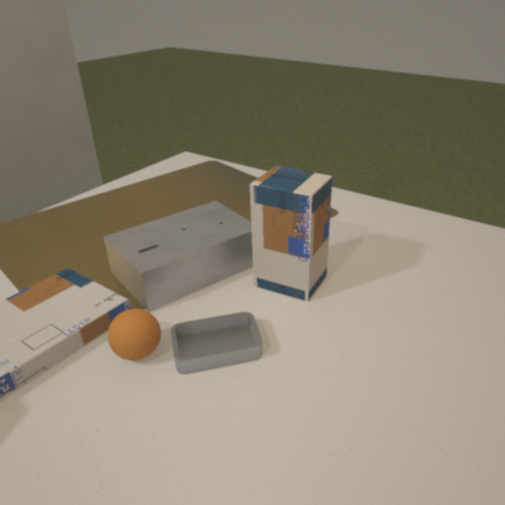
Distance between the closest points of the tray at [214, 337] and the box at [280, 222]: 5.2cm
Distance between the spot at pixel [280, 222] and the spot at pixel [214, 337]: 11.2cm
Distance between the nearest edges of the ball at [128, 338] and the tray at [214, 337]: 0.8cm
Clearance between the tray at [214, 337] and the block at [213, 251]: 4.6cm
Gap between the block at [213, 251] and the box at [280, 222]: 1.2cm
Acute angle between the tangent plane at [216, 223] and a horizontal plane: 1°
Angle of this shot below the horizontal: 31°
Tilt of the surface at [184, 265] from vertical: 0°
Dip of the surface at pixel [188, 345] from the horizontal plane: 0°
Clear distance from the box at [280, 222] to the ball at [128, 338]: 10.7cm
